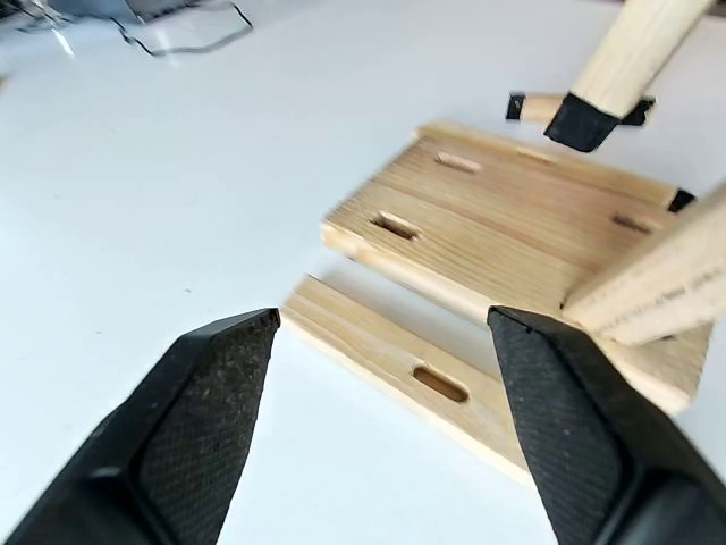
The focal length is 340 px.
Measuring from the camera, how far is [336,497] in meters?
0.162

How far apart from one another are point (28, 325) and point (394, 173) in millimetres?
291

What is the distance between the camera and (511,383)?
86 mm

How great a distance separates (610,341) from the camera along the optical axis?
17.9cm

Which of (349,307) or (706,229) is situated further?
(349,307)

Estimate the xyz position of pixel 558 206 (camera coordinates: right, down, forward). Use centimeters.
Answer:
(13.3, -6.4, 24.9)

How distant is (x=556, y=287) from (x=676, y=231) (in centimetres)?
8.1

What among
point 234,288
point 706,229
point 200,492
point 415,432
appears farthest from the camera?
point 234,288

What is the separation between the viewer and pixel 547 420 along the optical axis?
2.71 inches

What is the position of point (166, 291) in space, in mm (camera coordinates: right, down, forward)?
(-152, -2, 252)

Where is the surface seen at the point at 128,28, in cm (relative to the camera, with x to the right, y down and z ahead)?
(-43.8, -47.4, 60.9)

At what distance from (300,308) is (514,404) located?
149 millimetres

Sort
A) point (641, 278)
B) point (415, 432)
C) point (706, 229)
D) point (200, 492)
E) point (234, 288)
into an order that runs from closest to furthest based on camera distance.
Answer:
1. point (200, 492)
2. point (706, 229)
3. point (641, 278)
4. point (415, 432)
5. point (234, 288)

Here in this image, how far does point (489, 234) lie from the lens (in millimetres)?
235

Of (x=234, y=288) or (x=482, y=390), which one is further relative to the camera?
(x=234, y=288)

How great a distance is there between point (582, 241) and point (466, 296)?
0.298 ft

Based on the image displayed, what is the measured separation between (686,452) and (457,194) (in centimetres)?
23.7

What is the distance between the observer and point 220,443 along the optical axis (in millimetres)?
68

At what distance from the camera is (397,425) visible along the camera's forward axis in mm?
183

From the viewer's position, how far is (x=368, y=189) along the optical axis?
273 mm

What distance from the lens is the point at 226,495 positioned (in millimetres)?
70

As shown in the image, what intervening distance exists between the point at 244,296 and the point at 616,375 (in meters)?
0.228

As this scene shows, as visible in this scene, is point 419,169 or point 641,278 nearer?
point 641,278
